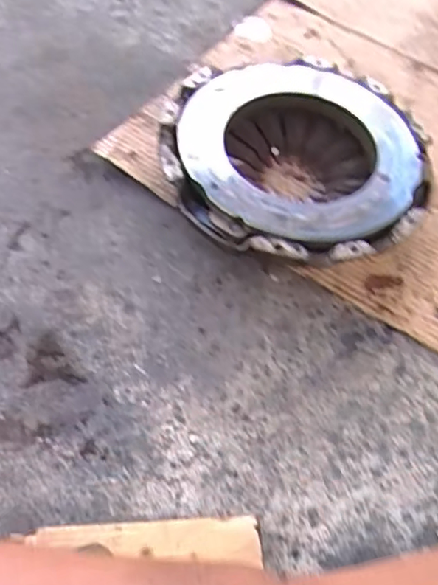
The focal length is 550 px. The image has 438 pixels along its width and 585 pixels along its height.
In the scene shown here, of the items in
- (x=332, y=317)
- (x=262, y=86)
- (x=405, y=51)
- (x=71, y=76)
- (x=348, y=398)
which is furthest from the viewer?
(x=405, y=51)

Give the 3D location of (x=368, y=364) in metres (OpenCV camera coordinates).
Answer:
(0.154, 0.077, 0.563)

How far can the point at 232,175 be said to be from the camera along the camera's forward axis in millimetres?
629

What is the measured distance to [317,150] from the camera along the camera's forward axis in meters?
0.703

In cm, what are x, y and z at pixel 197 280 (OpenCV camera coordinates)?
(-2.3, -1.0, 60.0)

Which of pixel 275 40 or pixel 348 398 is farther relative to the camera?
pixel 275 40

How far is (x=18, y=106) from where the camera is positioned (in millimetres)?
728

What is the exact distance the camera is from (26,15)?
33.12 inches

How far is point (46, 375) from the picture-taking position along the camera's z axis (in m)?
0.518

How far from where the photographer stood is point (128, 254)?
615 mm

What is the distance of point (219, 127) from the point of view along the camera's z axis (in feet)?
2.152

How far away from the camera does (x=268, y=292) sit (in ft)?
1.976

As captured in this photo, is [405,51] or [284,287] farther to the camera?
[405,51]

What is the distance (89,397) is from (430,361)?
351mm

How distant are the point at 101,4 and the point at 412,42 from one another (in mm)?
459

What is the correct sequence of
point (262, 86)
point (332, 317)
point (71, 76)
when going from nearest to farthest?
point (332, 317) → point (262, 86) → point (71, 76)

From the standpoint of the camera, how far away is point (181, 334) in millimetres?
558

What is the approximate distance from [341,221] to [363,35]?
419mm

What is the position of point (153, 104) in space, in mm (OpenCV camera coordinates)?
(-84, -234, 737)

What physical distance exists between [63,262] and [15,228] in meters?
0.072

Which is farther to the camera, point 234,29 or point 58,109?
point 234,29

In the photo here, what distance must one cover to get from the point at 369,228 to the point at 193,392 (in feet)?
0.825

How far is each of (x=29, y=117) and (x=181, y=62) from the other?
0.228 metres
